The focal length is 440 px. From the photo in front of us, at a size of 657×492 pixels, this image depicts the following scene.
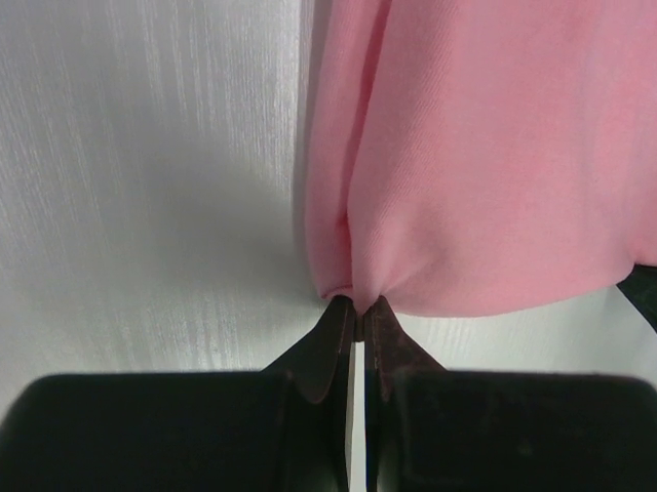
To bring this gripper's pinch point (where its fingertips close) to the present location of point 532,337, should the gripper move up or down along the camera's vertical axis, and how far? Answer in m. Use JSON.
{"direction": "down", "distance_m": 0.029}

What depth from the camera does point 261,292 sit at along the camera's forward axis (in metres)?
0.13

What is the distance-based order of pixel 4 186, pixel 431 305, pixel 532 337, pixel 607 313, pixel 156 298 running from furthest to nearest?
pixel 607 313 → pixel 532 337 → pixel 431 305 → pixel 156 298 → pixel 4 186

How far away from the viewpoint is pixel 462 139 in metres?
0.13

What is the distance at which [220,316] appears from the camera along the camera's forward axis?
13.1cm

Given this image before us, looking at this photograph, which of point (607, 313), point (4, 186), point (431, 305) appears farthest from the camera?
point (607, 313)

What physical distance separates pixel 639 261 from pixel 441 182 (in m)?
0.15

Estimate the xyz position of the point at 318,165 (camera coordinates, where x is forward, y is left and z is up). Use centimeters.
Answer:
(11.7, 0.2, 2.1)

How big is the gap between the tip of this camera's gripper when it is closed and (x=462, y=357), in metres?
0.08

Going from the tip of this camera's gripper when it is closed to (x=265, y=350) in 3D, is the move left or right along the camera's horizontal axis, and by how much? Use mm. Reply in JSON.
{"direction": "left", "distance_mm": 29}

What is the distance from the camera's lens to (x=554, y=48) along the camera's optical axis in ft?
0.41

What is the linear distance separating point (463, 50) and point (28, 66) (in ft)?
0.31

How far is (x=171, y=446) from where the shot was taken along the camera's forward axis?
0.103 feet

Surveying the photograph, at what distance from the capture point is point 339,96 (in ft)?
0.36

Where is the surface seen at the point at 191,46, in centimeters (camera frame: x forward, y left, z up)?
(9.2, 2.8, 4.1)

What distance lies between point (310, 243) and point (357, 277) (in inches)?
0.72

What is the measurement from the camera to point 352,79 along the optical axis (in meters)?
0.11

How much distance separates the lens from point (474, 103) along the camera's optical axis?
0.12m

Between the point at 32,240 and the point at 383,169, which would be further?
the point at 383,169

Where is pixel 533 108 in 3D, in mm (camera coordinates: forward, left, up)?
(133, -64, 43)

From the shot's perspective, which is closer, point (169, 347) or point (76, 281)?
point (76, 281)

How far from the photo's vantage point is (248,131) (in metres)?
0.11

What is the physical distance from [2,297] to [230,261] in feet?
0.17

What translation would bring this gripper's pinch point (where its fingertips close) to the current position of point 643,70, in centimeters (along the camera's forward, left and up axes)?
(0.1, -10.4, 8.2)

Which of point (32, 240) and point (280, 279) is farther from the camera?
point (280, 279)

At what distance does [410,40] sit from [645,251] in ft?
0.58

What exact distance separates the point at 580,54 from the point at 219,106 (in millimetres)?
110
